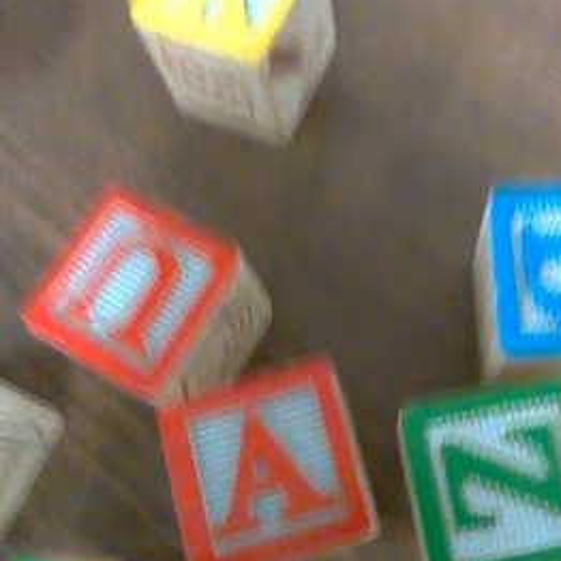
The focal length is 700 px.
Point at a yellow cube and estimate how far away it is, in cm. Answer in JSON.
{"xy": [232, 18], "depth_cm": 13.4}
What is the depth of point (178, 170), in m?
0.16
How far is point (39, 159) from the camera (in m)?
0.16
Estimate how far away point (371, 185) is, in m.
0.16
